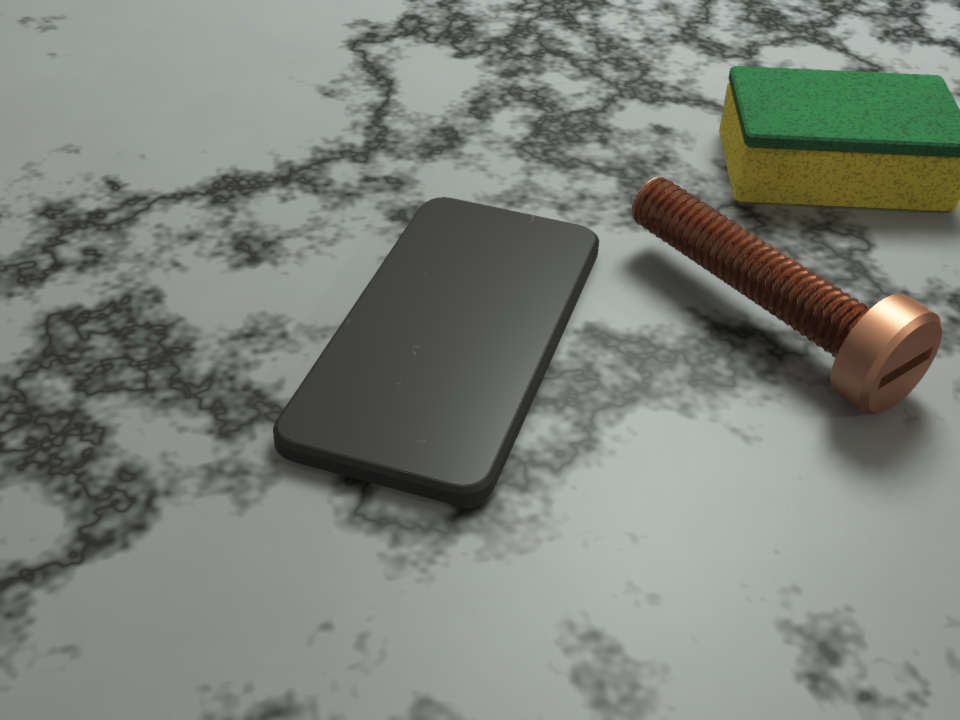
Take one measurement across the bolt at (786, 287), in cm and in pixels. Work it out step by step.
True span ~ 11.9 cm
Opposite edges: (640, 190), (921, 377)
Span in the image = sqrt((921 - 640)**2 + (377 - 190)**2) = 338 px
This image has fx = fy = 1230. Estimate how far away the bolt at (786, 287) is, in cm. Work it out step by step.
Depth = focal length * true span / span in the image = 1230 * 11.9 / 338 = 43.3 cm
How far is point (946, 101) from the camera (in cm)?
49.1
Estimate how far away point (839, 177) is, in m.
0.476
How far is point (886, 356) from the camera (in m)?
0.371
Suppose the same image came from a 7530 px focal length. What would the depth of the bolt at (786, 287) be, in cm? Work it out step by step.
Depth = focal length * true span / span in the image = 7530 * 11.9 / 338 = 265.1 cm
